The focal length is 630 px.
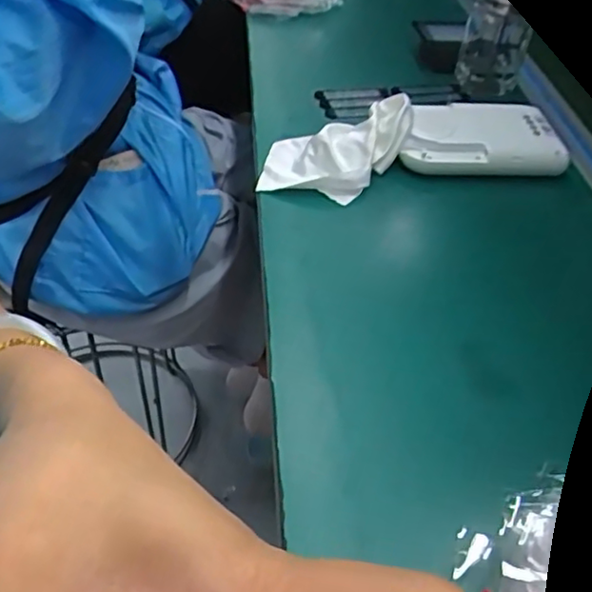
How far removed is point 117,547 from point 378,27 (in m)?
0.755

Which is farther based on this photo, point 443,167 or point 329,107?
point 329,107

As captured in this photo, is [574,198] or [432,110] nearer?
[574,198]

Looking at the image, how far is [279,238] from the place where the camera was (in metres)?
0.478

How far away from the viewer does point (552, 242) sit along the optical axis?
19.51 inches

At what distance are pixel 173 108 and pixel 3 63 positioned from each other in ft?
1.036

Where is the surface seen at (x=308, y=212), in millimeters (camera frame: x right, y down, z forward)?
(10, -67, 503)

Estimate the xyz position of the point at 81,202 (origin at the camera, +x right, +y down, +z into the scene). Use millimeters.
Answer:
(-235, -103, 690)

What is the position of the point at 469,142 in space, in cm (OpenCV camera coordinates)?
(15.2, -13.4, 55.0)

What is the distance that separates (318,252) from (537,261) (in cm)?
17.2

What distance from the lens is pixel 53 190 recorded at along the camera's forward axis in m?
0.675

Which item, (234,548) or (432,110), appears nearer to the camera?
(234,548)

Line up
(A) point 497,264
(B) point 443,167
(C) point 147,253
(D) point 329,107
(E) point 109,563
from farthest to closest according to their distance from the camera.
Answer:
(C) point 147,253 > (D) point 329,107 > (B) point 443,167 > (A) point 497,264 > (E) point 109,563

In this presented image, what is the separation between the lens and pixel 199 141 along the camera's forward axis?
83.3 cm

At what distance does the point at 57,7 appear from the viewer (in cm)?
49.7

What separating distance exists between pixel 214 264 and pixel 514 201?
15.59 inches

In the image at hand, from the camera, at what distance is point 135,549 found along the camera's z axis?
126 millimetres

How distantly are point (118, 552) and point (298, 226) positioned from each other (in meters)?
0.382

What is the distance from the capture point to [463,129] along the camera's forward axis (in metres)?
0.560

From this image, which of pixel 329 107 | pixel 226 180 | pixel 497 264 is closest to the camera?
pixel 497 264

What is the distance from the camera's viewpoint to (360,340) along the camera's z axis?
417mm

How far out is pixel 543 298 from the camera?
0.480m

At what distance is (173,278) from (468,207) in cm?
35.7
